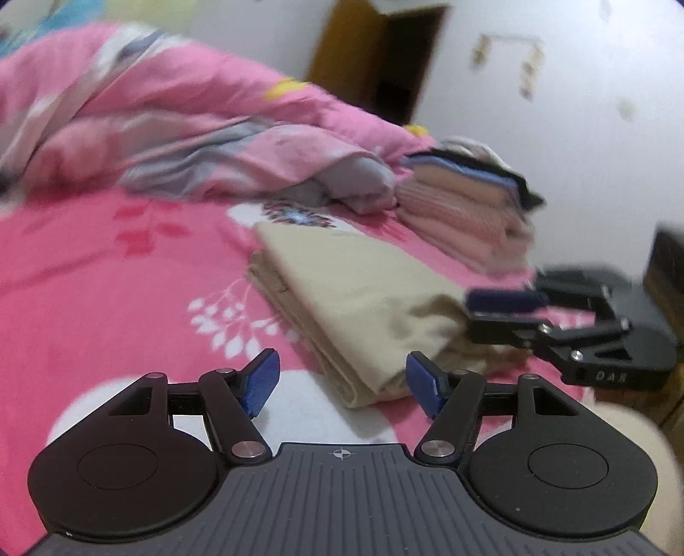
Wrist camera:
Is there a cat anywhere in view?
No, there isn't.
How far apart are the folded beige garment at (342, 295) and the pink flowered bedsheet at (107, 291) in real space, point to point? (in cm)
19.3
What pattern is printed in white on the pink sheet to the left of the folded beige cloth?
It has a white pattern of leaves or petals on branching stems.
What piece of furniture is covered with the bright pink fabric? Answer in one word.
Bed
